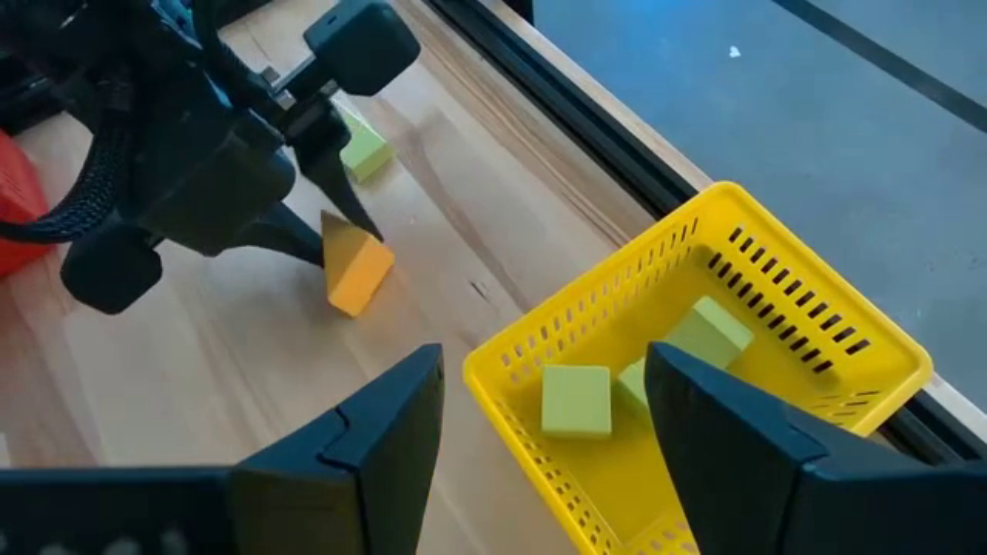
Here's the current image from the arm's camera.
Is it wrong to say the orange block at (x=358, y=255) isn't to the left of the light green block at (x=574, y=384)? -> Yes.
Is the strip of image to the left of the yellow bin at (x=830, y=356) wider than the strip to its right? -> Yes.
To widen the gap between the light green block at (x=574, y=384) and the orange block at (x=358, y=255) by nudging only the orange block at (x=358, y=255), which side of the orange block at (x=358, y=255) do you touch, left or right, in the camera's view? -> Right.
